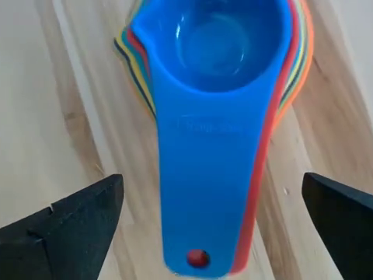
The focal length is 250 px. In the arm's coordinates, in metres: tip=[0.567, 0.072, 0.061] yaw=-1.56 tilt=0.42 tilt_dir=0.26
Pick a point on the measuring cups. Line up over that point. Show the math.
Measuring cups: at (214, 117)
Where the gripper would land: (216, 183)
Offset right in the image ≈ 0.000 m
Offset up in the image ≈ 0.026 m
Image right, in the arm's axes = (cos(yaw), sin(yaw)) = (cos(-1.56), sin(-1.56)) = (0.011, -1.000)
Image up, in the arm's axes = (-sin(yaw), cos(yaw)) = (1.000, 0.011)
Move = offset right × image right + offset up × image up = 0.000 × (0.011, -1.000) + 0.026 × (1.000, 0.011) = (0.026, 0.000) m
Goal = tip + move = (0.567, 0.072) + (0.026, 0.000) = (0.593, 0.072) m
Distance to move = √(0.026² + 0.000²) = 0.026 m
Lined up before moving (within 0.02 m)? 0.026 ≥ 0.02, so no
